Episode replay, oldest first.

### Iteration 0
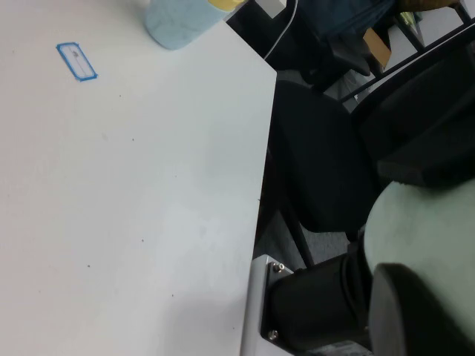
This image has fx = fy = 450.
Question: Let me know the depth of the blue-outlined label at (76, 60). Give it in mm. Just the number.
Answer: 420

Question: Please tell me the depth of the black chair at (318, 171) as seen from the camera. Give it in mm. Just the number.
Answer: 1272


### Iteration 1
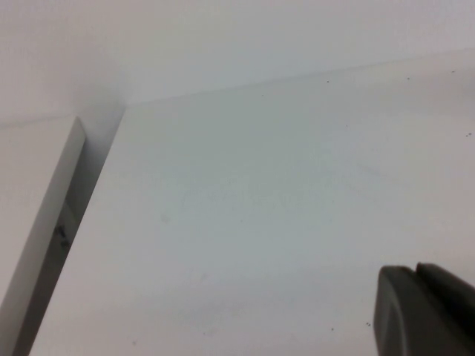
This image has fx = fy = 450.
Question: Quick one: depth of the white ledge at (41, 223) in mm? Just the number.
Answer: 398

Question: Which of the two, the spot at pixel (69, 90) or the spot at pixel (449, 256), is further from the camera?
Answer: spot at pixel (69, 90)

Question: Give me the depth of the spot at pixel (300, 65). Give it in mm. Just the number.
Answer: 514

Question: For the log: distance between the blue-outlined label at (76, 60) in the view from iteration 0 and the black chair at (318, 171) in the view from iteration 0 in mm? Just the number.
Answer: 934

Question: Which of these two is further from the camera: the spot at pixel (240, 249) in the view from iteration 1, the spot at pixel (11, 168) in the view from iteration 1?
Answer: spot at pixel (11, 168) in the view from iteration 1

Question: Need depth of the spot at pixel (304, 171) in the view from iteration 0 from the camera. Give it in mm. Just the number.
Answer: 1207

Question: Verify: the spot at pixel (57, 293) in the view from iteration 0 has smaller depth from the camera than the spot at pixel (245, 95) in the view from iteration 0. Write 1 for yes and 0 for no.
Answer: 1

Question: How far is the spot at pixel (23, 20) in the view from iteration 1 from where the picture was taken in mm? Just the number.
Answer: 468

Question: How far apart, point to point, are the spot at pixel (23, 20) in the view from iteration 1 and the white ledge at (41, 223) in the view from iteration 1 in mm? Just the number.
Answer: 219

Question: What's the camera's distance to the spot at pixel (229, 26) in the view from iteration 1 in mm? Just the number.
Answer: 482

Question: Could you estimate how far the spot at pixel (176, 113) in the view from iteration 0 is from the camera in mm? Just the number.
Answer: 492

